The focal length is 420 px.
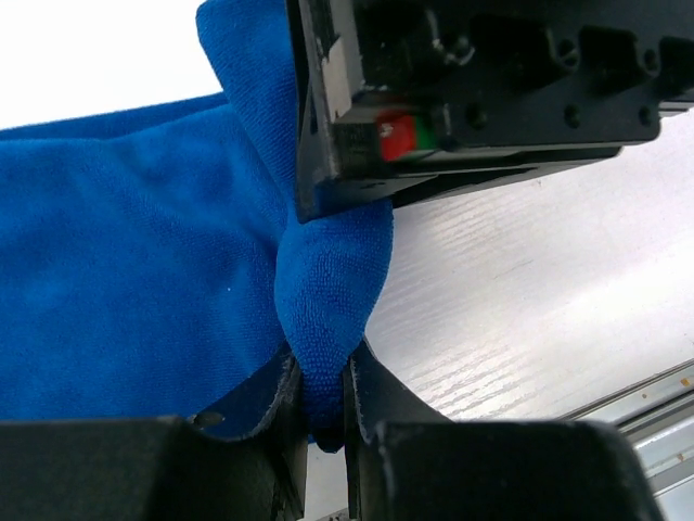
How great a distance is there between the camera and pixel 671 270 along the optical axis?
7.44 inches

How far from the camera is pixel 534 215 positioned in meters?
0.195

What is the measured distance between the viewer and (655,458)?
0.168 meters

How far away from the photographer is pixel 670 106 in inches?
3.29

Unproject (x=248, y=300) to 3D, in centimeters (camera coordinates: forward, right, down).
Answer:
(16.3, -4.1, 1.4)

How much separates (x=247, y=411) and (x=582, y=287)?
0.163 meters

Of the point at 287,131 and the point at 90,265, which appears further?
the point at 90,265

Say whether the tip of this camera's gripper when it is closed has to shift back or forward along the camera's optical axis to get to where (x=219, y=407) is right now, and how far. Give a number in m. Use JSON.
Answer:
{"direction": "back", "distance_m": 0.067}

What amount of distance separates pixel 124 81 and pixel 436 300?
0.608ft

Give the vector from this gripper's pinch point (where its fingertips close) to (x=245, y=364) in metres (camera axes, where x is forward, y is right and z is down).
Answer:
(0.012, -0.033, 0.014)

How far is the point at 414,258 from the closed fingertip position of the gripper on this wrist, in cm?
6.0

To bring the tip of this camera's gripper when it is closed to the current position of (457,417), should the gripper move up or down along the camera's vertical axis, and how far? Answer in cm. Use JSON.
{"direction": "down", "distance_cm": 3.8}

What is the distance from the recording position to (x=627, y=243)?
0.192 meters

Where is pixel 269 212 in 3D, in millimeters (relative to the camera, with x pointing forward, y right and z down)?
(169, -34, -21)

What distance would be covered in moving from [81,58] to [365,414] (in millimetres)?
233

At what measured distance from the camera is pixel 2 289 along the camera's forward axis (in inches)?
6.63

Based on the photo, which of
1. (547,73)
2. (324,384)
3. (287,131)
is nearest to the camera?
(547,73)

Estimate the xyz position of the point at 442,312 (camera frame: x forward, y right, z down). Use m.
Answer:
(0.183, 0.039, 0.021)

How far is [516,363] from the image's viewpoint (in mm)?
179

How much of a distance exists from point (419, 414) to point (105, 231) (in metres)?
0.155

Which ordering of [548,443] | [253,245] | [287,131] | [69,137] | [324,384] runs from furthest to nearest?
[69,137] → [253,245] → [287,131] → [324,384] → [548,443]

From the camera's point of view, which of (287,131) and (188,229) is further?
(188,229)

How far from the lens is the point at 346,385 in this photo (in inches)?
3.99

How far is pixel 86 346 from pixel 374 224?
0.411 feet

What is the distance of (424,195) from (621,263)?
4.81 inches

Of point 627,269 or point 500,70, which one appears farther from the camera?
point 627,269

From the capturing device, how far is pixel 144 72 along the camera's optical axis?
0.686 feet
